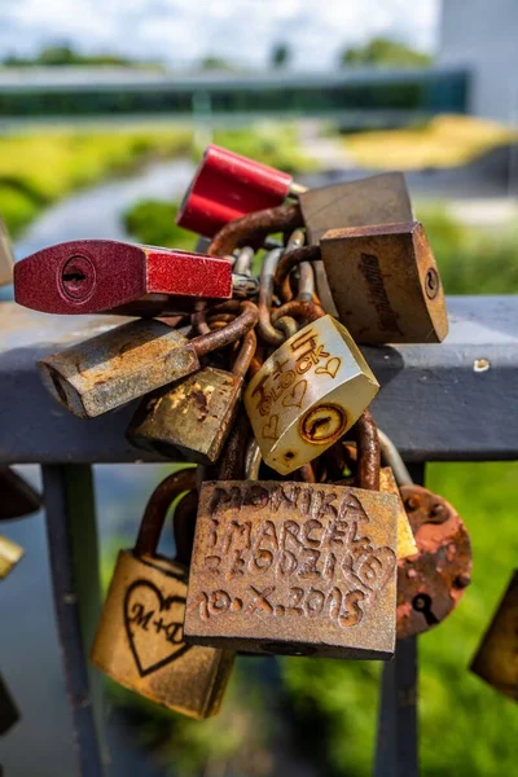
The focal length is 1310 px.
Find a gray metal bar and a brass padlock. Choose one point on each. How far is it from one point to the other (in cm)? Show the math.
Gray metal bar: at (77, 597), depth: about 41.9 cm
Brass padlock: at (158, 622), depth: about 39.5 cm
Gap across the image: about 2.8 cm
Depth gap = 41.9 - 39.5 = 2.4 cm
Straight-line distance = sqrt(gap across the image^2 + depth gap^2) = sqrt(2.8^2 + 2.4^2) = 3.7 cm
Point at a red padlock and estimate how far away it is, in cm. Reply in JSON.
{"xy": [118, 279], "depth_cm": 32.6}
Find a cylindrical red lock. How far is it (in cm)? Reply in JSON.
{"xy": [229, 191], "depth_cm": 42.3}
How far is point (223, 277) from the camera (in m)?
0.342
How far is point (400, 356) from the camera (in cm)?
37.8
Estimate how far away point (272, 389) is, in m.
0.342
